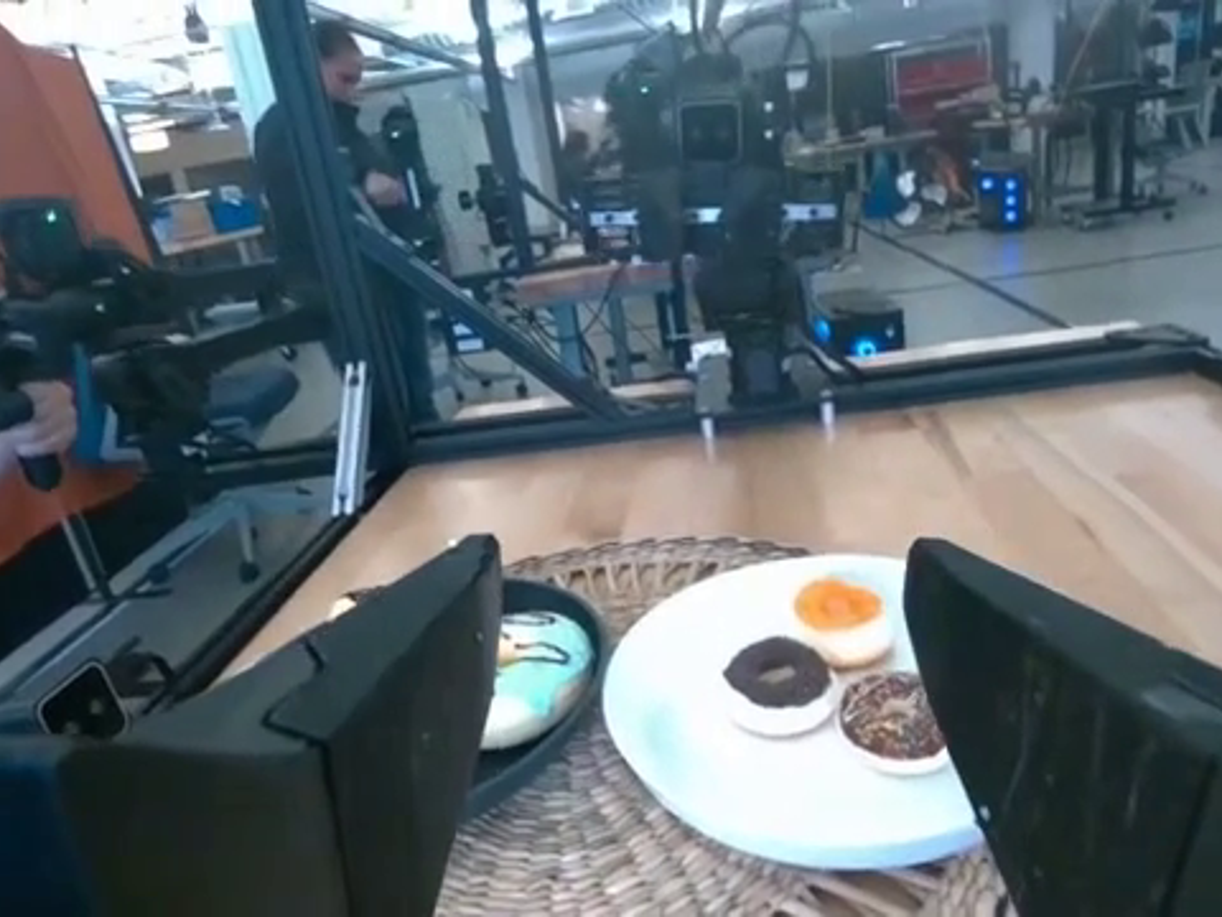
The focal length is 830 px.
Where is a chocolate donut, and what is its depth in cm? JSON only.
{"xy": [777, 673], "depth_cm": 36.5}
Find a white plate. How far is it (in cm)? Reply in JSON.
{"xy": [782, 798], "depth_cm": 31.1}
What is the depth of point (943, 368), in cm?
76.9
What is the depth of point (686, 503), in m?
0.624
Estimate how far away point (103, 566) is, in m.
2.226
